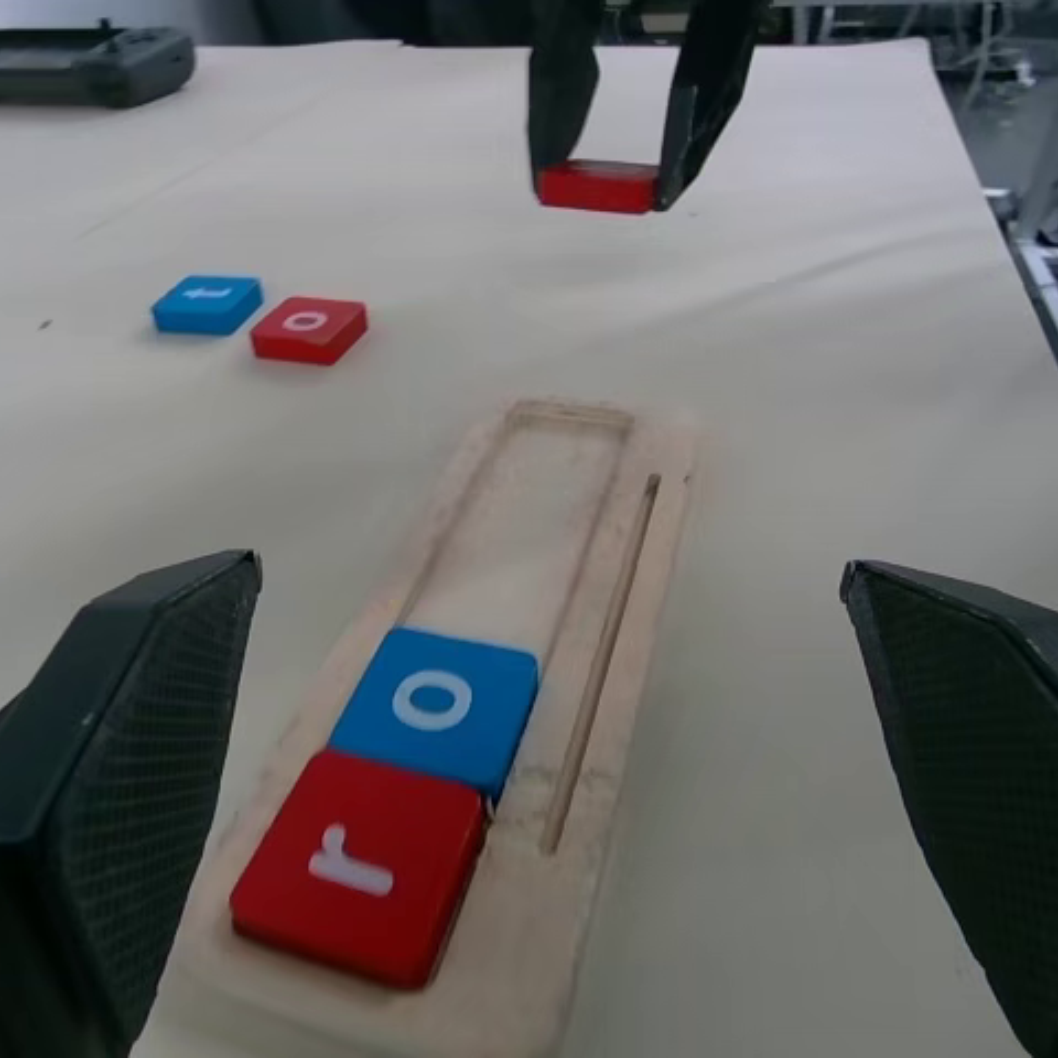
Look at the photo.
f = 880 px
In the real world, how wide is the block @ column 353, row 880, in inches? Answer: Approximately 1.2 inches.
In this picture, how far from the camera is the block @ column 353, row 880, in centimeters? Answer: Approximately 12.2 centimeters.
